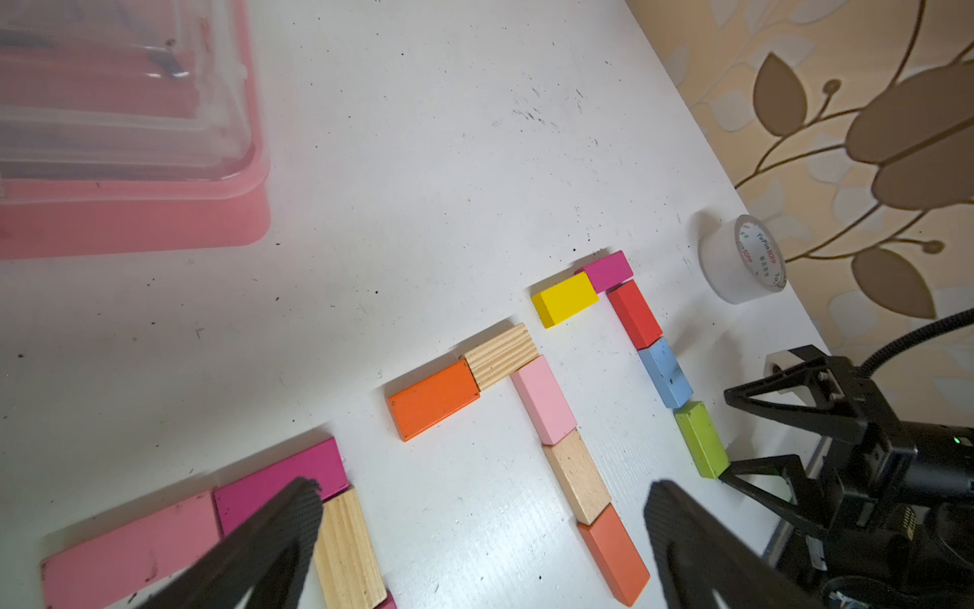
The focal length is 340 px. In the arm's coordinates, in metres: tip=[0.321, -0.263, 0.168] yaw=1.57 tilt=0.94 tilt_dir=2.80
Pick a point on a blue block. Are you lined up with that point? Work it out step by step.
Blue block: at (657, 358)
Where the gripper would land if it went straight down: (390, 474)
Gap right in the picture ~ 0.244 m
Gap up in the picture ~ 0.090 m
Picture right, in the arm's axes = (cos(yaw), sin(yaw)) = (cos(1.57), sin(1.57)) = (0.001, 1.000)
Picture up, in the arm's axes = (-sin(yaw), cos(yaw)) = (-1.000, 0.001)
Move = gap right * picture right + gap up * picture up = 0.244 * (0.001, 1.000) + 0.090 * (-1.000, 0.001) = (-0.090, 0.244) m
Target = tip + move = (0.321, -0.263) + (-0.090, 0.244) = (0.231, -0.019) m
Distance to move = sqrt((-0.090)**2 + 0.244**2) = 0.260 m
Lined up (within 0.02 m)? 0.260 >= 0.02, so no
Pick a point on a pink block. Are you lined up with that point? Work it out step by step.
Pink block: at (535, 383)
Where the gripper would land if it went straight down: (390, 474)
Gap right in the picture ~ 0.103 m
Gap up in the picture ~ 0.058 m
Picture right, in the arm's axes = (cos(yaw), sin(yaw)) = (cos(1.57), sin(1.57)) = (0.001, 1.000)
Picture up, in the arm's axes = (-sin(yaw), cos(yaw)) = (-1.000, 0.001)
Move = gap right * picture right + gap up * picture up = 0.103 * (0.001, 1.000) + 0.058 * (-1.000, 0.001) = (-0.058, 0.103) m
Target = tip + move = (0.321, -0.263) + (-0.058, 0.103) = (0.263, -0.160) m
Distance to move = sqrt((-0.058)**2 + 0.103**2) = 0.118 m
Lined up (within 0.02 m)? 0.118 >= 0.02, so no
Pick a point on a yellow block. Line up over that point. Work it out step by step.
Yellow block: at (566, 299)
Where the gripper would land if it went straight down: (390, 474)
Gap right in the picture ~ 0.138 m
Gap up in the picture ~ 0.130 m
Picture right, in the arm's axes = (cos(yaw), sin(yaw)) = (cos(1.57), sin(1.57)) = (0.001, 1.000)
Picture up, in the arm's axes = (-sin(yaw), cos(yaw)) = (-1.000, 0.001)
Move = gap right * picture right + gap up * picture up = 0.138 * (0.001, 1.000) + 0.130 * (-1.000, 0.001) = (-0.130, 0.138) m
Target = tip + move = (0.321, -0.263) + (-0.130, 0.138) = (0.191, -0.125) m
Distance to move = sqrt((-0.130)**2 + 0.138**2) = 0.190 m
Lined up to begin with (within 0.02 m)? 0.190 >= 0.02, so no
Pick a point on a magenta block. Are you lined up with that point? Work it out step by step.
Magenta block: at (241, 498)
Where the gripper would land if it went straight down: (390, 474)
Gap right in the picture ~ -0.078 m
Gap up in the picture ~ -0.009 m
Picture right, in the arm's axes = (cos(yaw), sin(yaw)) = (cos(1.57), sin(1.57)) = (0.001, 1.000)
Picture up, in the arm's axes = (-sin(yaw), cos(yaw)) = (-1.000, 0.001)
Move = gap right * picture right + gap up * picture up = -0.078 * (0.001, 1.000) + (-0.009) * (-1.000, 0.001) = (0.009, -0.078) m
Target = tip + move = (0.321, -0.263) + (0.009, -0.078) = (0.330, -0.341) m
Distance to move = sqrt(0.009**2 + (-0.078)**2) = 0.079 m
Lined up (within 0.02 m)? 0.079 >= 0.02, so no
